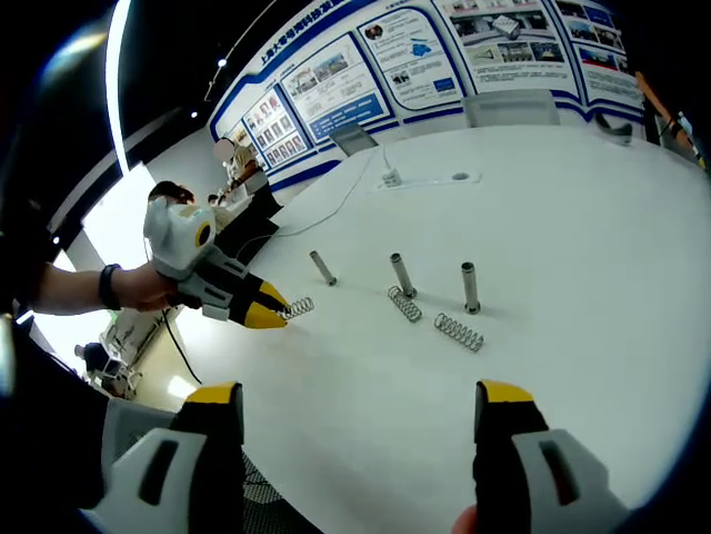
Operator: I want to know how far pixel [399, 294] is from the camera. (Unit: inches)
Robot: 10.5 inches
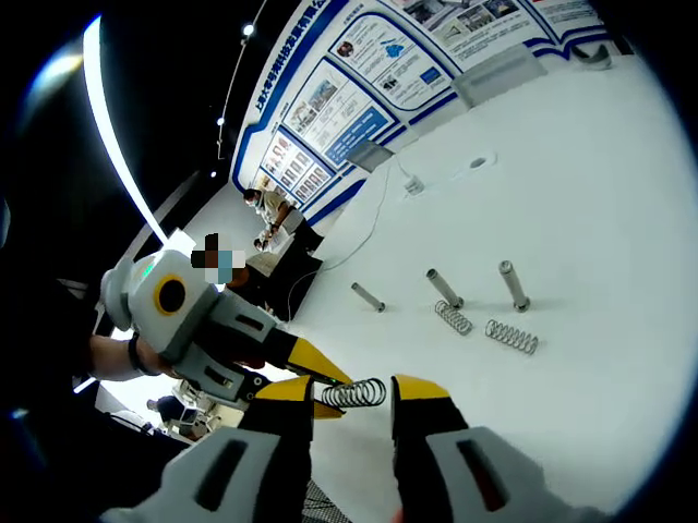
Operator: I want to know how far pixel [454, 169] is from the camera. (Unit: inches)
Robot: 17.8 inches
